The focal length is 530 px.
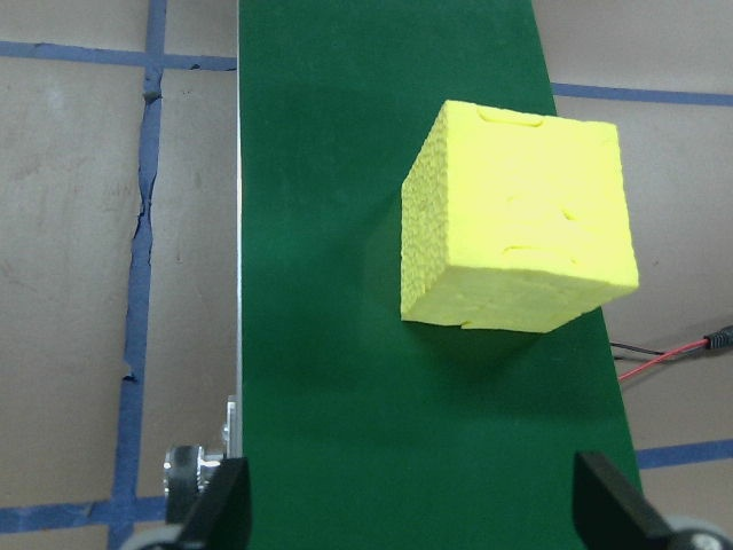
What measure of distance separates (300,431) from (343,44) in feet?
0.569

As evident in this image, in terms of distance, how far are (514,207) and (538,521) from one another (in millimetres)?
114

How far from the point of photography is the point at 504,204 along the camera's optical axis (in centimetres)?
16.3

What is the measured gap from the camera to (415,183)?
0.202 metres

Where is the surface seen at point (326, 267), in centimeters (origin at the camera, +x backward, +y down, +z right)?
(-20.7, -0.3, -1.7)

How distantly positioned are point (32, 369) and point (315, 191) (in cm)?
15.3

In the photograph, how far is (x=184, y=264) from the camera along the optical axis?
26.9cm

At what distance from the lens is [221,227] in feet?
0.918

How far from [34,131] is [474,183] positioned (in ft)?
0.793

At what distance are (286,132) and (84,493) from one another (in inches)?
7.00

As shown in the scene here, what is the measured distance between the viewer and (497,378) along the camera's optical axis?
206 mm

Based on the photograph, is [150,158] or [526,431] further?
[150,158]

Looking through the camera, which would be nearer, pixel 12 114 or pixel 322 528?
pixel 322 528

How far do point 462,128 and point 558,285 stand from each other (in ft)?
0.191

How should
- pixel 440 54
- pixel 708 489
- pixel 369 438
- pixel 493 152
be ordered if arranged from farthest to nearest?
pixel 708 489
pixel 440 54
pixel 369 438
pixel 493 152

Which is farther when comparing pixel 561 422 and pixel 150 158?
pixel 150 158

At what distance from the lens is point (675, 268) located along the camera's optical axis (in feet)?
1.071

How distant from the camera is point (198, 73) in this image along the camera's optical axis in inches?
12.12

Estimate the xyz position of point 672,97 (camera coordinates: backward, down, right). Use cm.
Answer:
(-37.5, -12.5, 21.4)

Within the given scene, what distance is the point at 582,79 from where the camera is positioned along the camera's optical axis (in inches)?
14.32

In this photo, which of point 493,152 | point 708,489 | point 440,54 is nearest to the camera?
point 493,152

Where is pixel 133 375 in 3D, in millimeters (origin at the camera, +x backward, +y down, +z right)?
(-247, 47, -111)

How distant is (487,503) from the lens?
0.623ft
